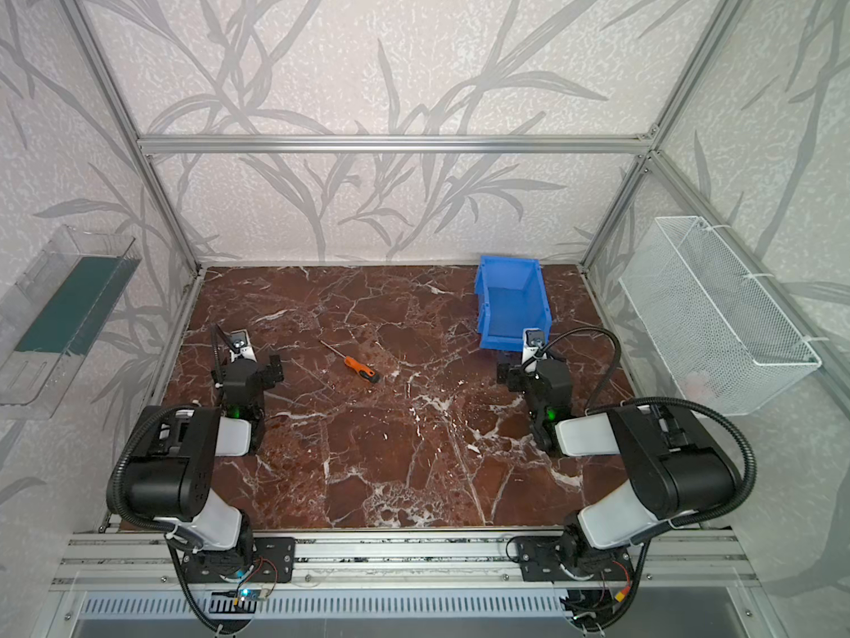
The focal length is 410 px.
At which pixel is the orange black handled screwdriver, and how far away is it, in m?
(362, 370), 0.981 m
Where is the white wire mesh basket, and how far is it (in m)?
(721, 340), 0.656 m
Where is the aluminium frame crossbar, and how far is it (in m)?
(637, 144), 0.960 m
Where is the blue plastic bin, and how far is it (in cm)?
(511, 299), 114.8 cm
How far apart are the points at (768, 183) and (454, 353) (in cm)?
67.1
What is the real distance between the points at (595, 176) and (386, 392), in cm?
76.5
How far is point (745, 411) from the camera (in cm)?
72.5
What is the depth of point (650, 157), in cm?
96.9
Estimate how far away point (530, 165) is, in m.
1.039
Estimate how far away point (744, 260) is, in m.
0.731
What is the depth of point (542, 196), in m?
1.111
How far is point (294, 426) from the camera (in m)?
0.922
